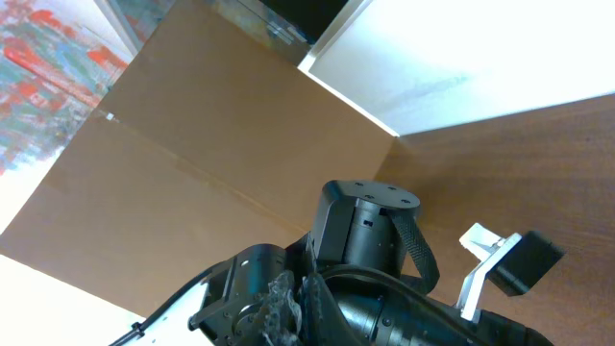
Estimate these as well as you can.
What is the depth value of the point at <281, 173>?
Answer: approx. 36.1 in
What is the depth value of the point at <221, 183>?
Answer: approx. 34.0 in
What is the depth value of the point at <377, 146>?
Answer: approx. 39.9 in
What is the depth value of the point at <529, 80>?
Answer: approx. 20.9 in
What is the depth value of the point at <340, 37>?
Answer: approx. 28.1 in
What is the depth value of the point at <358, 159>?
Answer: approx. 39.1 in
